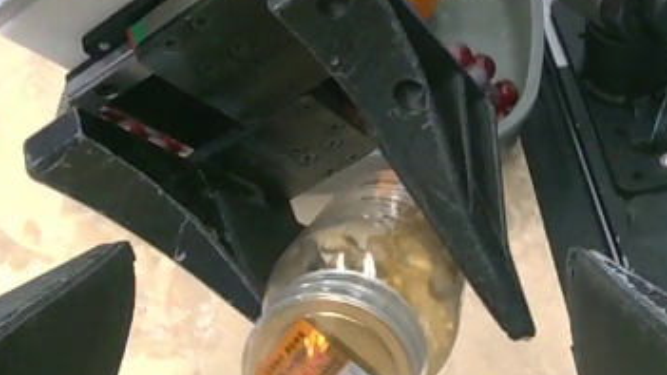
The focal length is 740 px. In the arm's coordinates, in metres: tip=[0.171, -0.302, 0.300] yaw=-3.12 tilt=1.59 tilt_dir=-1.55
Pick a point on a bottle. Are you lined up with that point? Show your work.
Bottle: at (352, 334)
Where the gripper would land if it went straight down: (362, 300)
Gap right in the picture ≈ -0.003 m
Gap up in the picture ≈ -0.006 m
Picture right, in the arm's axes = (cos(yaw), sin(yaw)) = (cos(-3.12), sin(-3.12)) = (-1.000, -0.022)
Picture up, in the arm's axes = (-sin(yaw), cos(yaw)) = (0.022, -1.000)
Move = gap right × picture right + gap up × picture up = -0.003 × (-1.000, -0.022) + (-0.006) × (0.022, -1.000) = (0.003, 0.006) m
Target = tip + move = (0.171, -0.302) + (0.003, 0.006) = (0.174, -0.296) m
Length of the move = √(0.003² + 0.006²) = 0.007 m
Lined up (within 0.02 m)? 0.007 < 0.02, so yes
